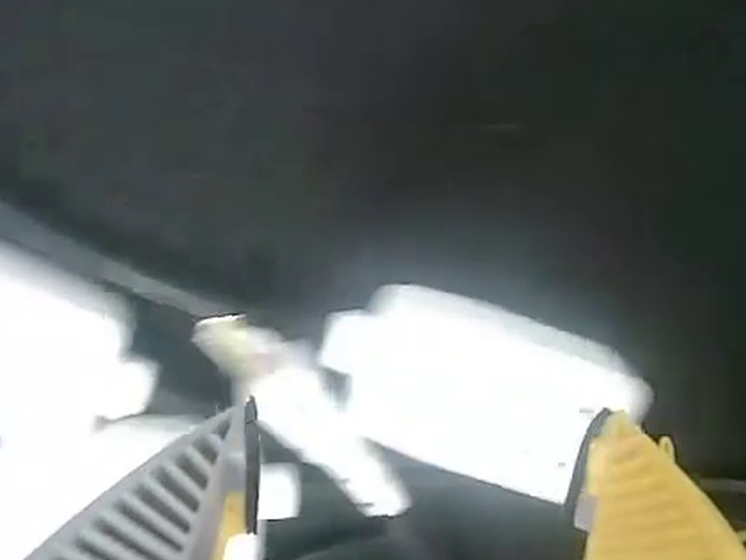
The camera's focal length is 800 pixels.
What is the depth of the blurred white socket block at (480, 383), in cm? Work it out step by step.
Physical size ≈ 3.4 cm
Edges: (449, 470), (507, 311)
Apparent size = √((507 − 449)² + (470 − 311)²) = 169 px
Depth = focal length × physical size / apparent size = 800 × 3.4 / 169 = 16.1 cm
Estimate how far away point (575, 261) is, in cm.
14.6
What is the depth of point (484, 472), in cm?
15.8
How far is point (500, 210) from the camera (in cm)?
14.2
